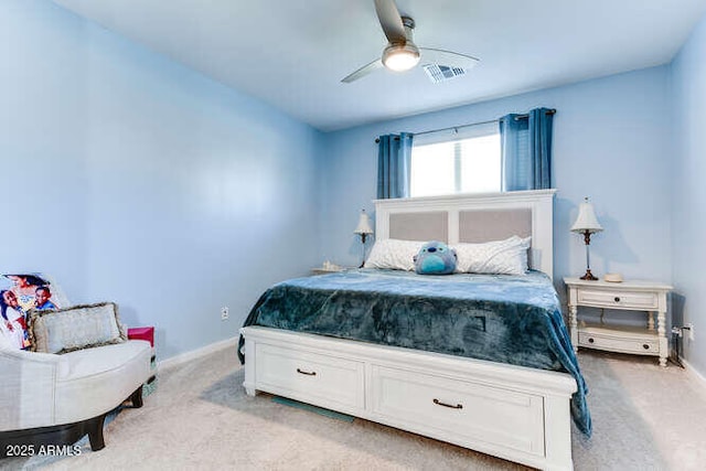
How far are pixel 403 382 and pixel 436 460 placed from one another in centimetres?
36

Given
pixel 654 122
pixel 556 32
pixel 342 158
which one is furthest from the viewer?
pixel 342 158

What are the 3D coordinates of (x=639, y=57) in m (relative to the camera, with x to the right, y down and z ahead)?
(2.43, -1.51, 2.83)

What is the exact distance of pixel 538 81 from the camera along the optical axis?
323 centimetres

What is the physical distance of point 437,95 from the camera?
354 cm

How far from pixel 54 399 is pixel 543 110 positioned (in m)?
4.21

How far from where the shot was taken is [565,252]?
330 centimetres

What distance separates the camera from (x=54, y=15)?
7.07 ft

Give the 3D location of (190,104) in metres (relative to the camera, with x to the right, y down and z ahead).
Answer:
(-1.45, -1.17, 2.98)

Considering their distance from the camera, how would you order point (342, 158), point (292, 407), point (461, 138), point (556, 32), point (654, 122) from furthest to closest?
point (342, 158)
point (461, 138)
point (654, 122)
point (556, 32)
point (292, 407)

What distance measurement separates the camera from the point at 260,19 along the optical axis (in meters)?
2.31

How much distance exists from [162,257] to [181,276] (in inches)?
9.4

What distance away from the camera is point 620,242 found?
3098mm

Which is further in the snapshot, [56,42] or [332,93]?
[332,93]

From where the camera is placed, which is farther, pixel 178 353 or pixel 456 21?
pixel 178 353

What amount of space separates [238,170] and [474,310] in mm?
2740

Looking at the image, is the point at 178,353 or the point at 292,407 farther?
the point at 178,353

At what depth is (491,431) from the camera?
152cm

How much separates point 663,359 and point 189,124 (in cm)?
437

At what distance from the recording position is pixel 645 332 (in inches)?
109

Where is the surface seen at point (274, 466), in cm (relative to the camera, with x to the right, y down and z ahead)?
(-36, 105, 153)

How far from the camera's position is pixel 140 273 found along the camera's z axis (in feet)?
8.54

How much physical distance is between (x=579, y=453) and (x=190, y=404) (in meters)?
2.17
